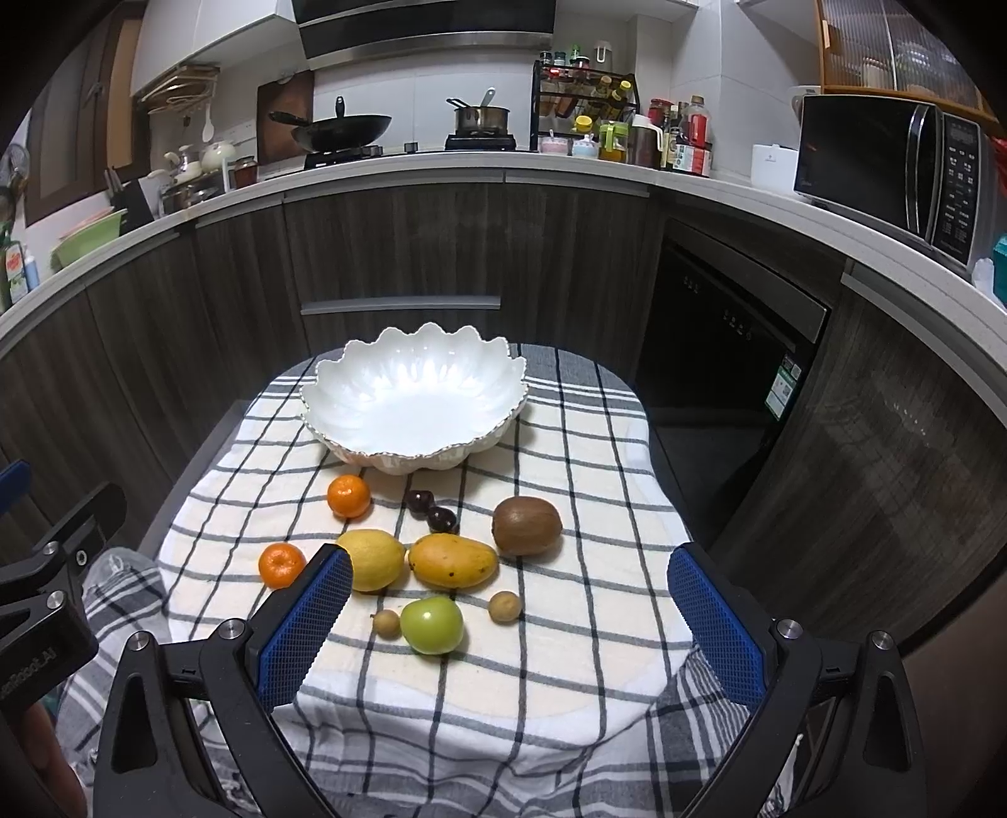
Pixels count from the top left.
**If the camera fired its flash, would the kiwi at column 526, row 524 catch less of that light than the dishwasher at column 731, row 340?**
no

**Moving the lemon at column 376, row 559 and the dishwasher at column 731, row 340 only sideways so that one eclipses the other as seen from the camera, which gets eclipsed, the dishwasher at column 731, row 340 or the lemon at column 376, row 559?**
the dishwasher

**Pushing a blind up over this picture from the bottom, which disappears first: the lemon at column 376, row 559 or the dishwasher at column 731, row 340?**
the lemon

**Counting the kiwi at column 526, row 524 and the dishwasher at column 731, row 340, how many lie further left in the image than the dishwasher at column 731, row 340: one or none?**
one

